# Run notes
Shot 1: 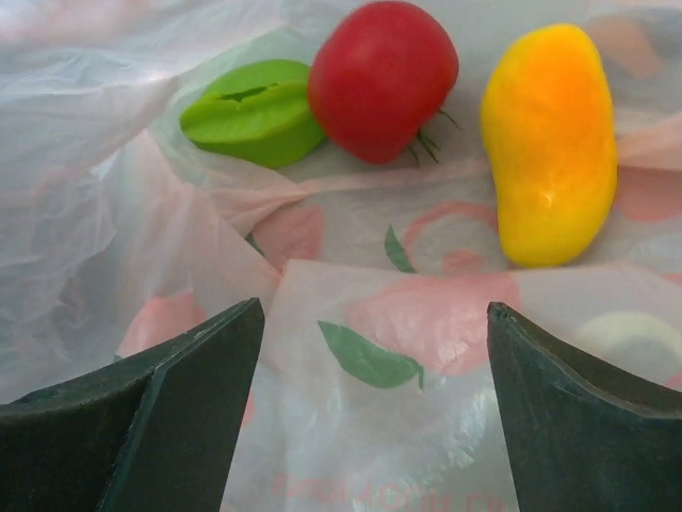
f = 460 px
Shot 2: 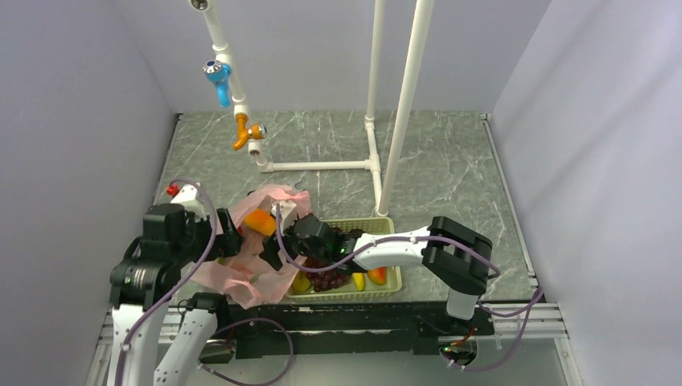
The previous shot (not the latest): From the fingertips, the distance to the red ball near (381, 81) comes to 14 cm.
